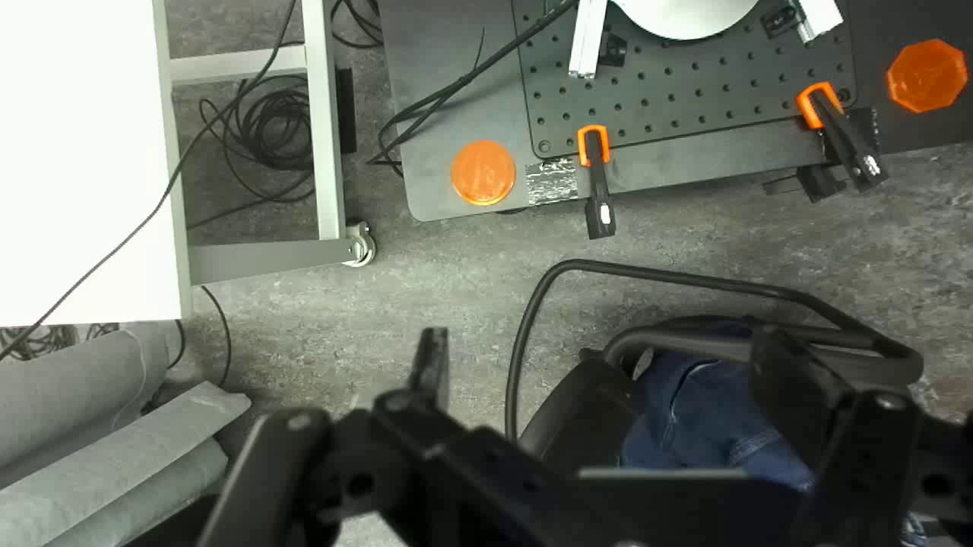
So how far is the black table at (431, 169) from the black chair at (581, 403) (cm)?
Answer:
32 centimeters
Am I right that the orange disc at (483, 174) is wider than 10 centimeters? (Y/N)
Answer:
N
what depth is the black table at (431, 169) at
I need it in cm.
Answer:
63 centimeters
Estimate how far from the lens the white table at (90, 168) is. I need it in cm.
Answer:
64 centimeters
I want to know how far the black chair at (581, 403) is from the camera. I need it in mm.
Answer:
447 millimeters
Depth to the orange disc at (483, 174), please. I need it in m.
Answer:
0.61 meters
